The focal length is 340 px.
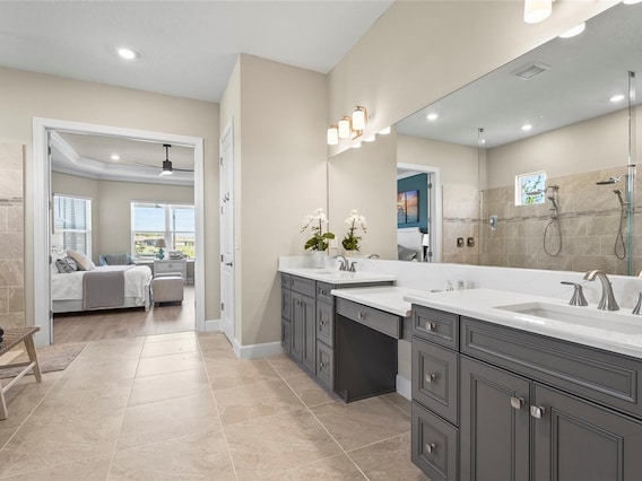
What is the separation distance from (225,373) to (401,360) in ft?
4.91

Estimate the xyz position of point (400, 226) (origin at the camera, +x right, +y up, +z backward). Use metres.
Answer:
(0.61, 0.11, -2.60)

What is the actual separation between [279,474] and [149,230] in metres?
8.58

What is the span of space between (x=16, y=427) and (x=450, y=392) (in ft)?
8.31

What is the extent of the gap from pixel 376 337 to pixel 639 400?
1.76 metres

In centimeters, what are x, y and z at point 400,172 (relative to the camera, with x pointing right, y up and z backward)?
(60, 51, -256)

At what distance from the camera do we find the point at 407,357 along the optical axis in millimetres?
2439

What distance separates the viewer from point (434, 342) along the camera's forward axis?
4.73 ft

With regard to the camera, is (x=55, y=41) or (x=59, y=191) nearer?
(x=55, y=41)

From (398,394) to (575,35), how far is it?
2.32 m

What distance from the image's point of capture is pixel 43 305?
3767mm

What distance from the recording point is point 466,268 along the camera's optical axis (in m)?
2.01

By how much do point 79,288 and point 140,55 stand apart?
12.0 feet

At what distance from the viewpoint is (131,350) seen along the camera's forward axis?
362 cm

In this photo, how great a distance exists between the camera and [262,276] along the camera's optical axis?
11.0ft

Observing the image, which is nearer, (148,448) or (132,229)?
(148,448)

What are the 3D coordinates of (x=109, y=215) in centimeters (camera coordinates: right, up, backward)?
(-509, 61, -849)

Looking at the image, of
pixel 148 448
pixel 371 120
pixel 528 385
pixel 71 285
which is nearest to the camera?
pixel 528 385

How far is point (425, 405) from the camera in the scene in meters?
1.49

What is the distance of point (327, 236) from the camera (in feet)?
10.8

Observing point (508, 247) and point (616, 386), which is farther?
point (508, 247)

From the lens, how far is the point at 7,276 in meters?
3.62

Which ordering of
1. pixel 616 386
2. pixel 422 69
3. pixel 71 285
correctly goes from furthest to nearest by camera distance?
1. pixel 71 285
2. pixel 422 69
3. pixel 616 386
